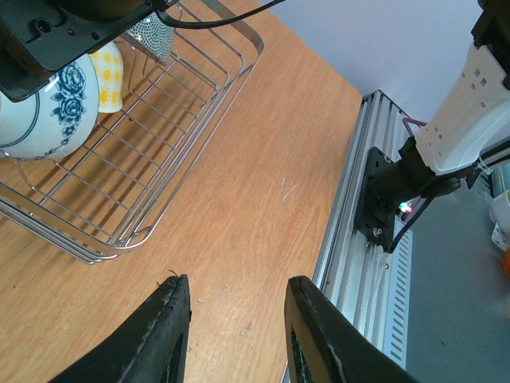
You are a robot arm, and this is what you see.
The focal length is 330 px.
### What is the forward (approach-axis) distance from the jaw tips to the blue floral bowl at [44, 127] in centimeters?
14.3

### Sideways adjustment for the blue floral bowl at [44, 127] in centimeters? Positive means left.
13.3

### to point at the yellow-patterned bowl at [106, 60] how must the gripper move in left right and up down
(in centimeters) Use signs: + is left and down.
(10.6, -4.0)

### How far are the tips of the gripper jaws from the dish rack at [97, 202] in centimeters?
26.1

### How far away from the viewer does the yellow-patterned bowl at [106, 60] sit in centimeters?
26.3

